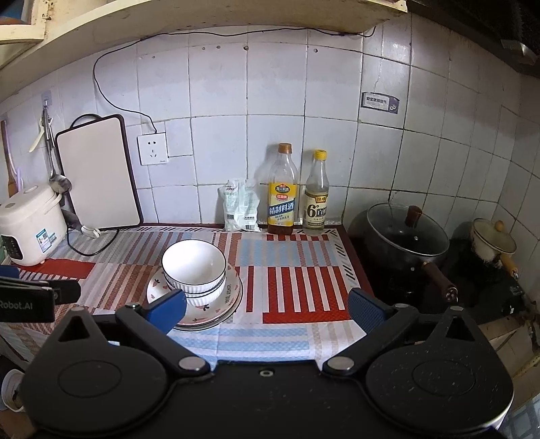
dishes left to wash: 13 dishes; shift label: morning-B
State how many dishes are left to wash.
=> 13 dishes
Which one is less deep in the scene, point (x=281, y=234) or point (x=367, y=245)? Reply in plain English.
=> The closer one is point (x=367, y=245).
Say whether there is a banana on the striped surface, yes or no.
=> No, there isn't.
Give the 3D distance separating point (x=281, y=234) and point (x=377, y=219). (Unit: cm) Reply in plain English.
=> Approximately 28.3 cm.
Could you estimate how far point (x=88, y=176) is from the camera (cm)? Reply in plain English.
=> Maybe 64.1 cm.
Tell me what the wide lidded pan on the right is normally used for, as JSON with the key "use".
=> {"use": "cooking food"}
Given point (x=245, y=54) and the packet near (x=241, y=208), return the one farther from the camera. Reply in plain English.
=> The farther one is the packet near (x=241, y=208).
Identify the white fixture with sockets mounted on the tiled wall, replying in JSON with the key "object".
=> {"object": "electrical outlet"}
